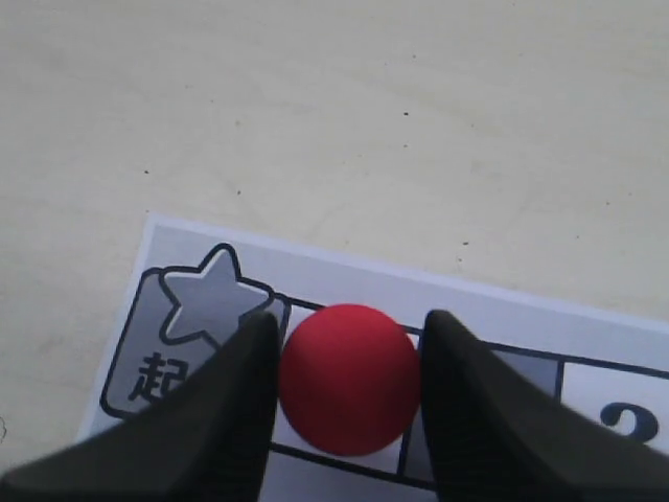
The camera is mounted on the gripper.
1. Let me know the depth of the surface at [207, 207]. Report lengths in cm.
18.8
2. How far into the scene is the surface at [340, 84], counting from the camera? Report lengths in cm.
20.2
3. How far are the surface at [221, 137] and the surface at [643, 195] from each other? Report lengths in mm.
156
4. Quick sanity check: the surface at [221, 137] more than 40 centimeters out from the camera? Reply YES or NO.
NO
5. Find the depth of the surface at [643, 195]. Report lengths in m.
0.188
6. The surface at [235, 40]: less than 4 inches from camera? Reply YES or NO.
NO
